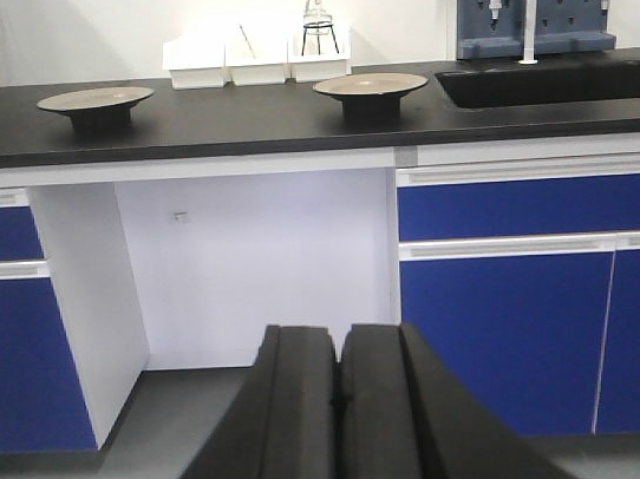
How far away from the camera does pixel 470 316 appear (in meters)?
1.14

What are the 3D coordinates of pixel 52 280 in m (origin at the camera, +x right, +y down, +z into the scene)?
(-0.518, 0.078, 1.161)

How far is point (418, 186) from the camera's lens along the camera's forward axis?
1.03 meters

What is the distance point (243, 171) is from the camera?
3.409 feet

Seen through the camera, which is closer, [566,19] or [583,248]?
[583,248]

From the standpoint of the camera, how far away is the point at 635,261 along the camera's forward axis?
107.6cm

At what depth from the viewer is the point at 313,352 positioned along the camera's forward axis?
0.11 meters

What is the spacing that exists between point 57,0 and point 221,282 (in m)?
0.92

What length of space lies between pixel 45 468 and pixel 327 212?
0.89 m

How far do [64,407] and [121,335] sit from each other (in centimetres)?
22.4

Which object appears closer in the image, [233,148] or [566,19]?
[233,148]

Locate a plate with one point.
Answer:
[371, 86]

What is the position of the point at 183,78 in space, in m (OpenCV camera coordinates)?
(-0.349, -0.415, 1.494)

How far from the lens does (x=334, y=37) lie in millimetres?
1514

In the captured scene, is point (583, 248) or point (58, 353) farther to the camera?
point (58, 353)

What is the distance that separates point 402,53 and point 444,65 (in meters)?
0.15

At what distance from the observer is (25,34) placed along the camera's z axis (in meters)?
1.69

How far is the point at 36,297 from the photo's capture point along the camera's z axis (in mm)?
1176
